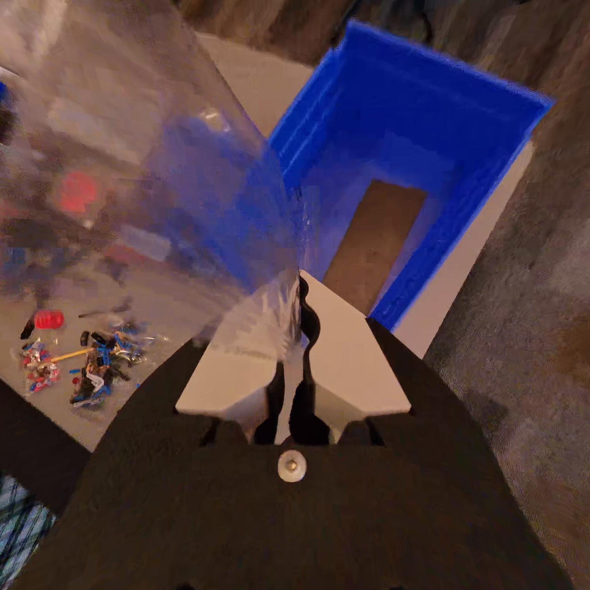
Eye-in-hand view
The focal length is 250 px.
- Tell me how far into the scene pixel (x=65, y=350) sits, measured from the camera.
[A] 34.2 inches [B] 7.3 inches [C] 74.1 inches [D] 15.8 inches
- D
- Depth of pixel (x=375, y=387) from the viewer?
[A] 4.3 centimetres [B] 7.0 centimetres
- B
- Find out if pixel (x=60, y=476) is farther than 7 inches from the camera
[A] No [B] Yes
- B
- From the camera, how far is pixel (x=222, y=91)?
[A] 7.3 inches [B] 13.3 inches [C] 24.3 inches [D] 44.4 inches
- A
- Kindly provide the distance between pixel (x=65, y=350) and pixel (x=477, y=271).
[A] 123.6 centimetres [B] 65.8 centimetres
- A
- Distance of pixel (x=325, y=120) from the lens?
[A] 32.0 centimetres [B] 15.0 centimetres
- A
